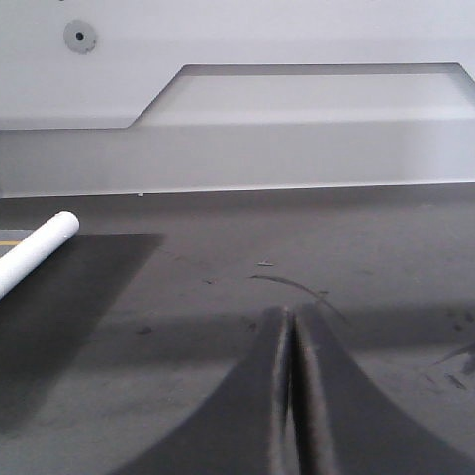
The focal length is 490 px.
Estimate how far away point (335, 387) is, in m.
0.08
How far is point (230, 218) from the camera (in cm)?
81.7
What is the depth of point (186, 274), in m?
0.60
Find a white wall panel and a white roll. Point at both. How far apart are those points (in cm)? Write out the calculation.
White wall panel: at (302, 98), depth ≈ 94.3 cm
White roll: at (31, 256), depth ≈ 59.3 cm
Offset across the image ≈ 43.5 cm
Depth offset = 94.3 − 59.3 = 35.0 cm
Total distance = √(offset across the image² + depth offset²) = √(43.5² + 35.0²) = 55.8 cm
